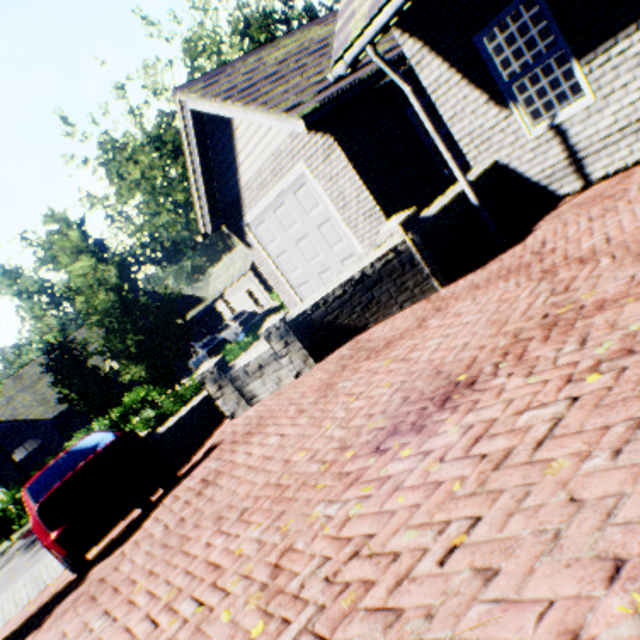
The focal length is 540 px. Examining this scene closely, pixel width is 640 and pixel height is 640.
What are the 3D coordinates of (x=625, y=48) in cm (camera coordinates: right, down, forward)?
(364, -318, 692)

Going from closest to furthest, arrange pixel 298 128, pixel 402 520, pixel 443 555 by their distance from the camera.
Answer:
pixel 443 555 → pixel 402 520 → pixel 298 128

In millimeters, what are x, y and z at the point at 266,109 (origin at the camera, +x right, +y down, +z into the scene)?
(-992, -3838, 10731)

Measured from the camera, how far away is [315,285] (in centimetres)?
1411

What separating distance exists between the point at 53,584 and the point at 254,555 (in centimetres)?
1137

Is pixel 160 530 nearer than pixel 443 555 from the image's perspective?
No

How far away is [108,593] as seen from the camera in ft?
17.0

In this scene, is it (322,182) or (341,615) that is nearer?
(341,615)

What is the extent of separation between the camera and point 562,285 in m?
5.12

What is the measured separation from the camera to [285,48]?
44.1 ft

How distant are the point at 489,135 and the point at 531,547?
298 inches

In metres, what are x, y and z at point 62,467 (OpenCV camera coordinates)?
(-3.73, 2.15, 7.70)

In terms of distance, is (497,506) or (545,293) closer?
(497,506)

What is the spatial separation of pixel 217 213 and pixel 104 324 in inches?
273

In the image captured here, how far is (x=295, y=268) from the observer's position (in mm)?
14287

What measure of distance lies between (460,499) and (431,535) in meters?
0.28

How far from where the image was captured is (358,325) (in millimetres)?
7889

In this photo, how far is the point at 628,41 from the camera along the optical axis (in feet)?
22.5

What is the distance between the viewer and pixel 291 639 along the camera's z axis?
8.90 feet

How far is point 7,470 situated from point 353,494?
38385 millimetres

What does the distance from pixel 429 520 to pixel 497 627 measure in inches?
35.9

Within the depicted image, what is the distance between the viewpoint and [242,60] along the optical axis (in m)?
13.2

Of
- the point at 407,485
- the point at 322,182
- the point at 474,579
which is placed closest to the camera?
the point at 474,579
